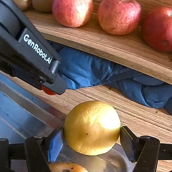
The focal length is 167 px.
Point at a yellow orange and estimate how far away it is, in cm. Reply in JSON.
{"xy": [92, 128], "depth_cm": 12.3}
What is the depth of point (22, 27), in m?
0.079
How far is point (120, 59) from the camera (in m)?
0.214
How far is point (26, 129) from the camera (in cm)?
20.2
